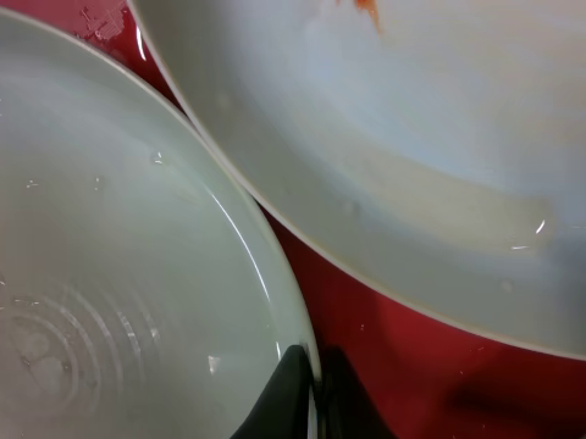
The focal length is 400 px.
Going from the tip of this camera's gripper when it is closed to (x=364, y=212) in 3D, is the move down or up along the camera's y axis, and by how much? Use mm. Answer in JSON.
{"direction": "up", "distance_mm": 36}

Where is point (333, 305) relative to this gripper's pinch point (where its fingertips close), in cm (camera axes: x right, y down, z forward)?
(0.5, -1.4, 0.1)

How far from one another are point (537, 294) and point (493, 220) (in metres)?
0.018

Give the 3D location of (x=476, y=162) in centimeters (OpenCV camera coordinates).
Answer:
(3.9, -1.2, 8.2)

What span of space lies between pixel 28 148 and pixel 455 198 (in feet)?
0.355

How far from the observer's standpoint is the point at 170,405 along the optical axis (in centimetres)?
11.3

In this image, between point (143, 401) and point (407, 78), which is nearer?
point (407, 78)

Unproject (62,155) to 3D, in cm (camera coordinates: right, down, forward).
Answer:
(-5.9, -1.7, 10.5)

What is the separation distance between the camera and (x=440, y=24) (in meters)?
0.077

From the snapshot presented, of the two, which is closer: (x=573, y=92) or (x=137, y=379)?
(x=573, y=92)

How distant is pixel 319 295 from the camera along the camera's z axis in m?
0.096

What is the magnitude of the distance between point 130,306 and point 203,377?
0.091 ft

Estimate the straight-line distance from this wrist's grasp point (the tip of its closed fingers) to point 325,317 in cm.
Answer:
1.1

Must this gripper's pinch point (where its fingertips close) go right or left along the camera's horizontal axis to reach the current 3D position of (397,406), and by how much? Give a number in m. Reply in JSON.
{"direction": "right", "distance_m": 0.021}

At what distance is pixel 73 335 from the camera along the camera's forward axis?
0.117 m

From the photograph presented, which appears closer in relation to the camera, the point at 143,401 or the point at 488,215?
the point at 488,215

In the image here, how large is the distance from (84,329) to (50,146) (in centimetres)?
5.1

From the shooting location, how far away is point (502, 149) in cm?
8.0

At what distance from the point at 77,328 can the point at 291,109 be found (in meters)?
0.087

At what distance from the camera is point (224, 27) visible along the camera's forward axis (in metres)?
0.088

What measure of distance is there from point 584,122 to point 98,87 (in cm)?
10.8

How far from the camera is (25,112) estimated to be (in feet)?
0.343

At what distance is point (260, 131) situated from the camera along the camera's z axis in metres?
0.087

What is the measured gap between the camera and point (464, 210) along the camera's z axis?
0.277ft

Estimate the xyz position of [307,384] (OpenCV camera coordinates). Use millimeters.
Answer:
(3, 33, 79)

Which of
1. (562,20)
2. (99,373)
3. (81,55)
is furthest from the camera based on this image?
(99,373)

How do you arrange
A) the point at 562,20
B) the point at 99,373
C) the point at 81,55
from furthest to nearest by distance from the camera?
the point at 99,373 > the point at 81,55 > the point at 562,20
